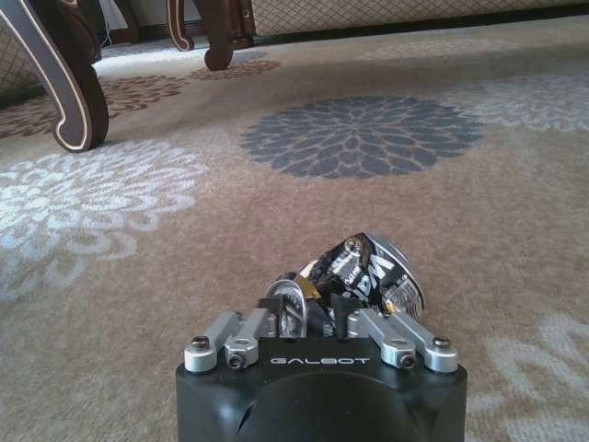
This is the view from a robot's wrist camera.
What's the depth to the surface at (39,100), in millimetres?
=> Approximately 1067 mm
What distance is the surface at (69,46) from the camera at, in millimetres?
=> Approximately 568 mm
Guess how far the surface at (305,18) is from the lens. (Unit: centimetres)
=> Approximately 146.4 cm
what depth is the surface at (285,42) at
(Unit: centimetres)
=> Approximately 158.5 cm
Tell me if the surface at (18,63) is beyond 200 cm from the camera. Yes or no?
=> No
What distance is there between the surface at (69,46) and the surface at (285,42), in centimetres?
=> Approximately 119.0 cm
